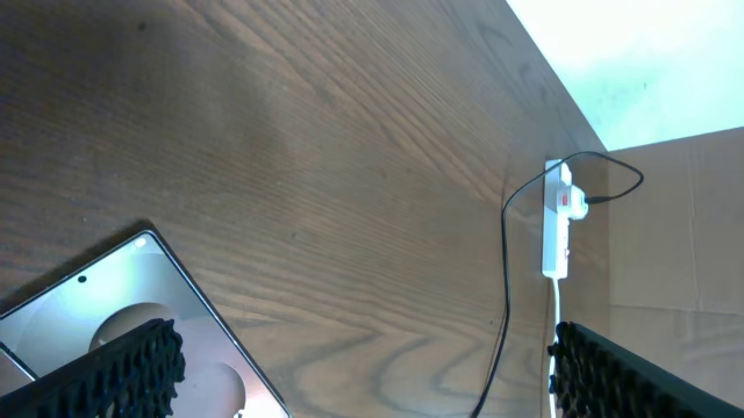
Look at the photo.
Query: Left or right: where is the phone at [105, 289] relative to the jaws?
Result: left
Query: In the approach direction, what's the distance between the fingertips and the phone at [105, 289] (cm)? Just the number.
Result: 8.2
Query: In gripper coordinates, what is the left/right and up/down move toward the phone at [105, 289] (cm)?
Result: left: 13.6, down: 4.8
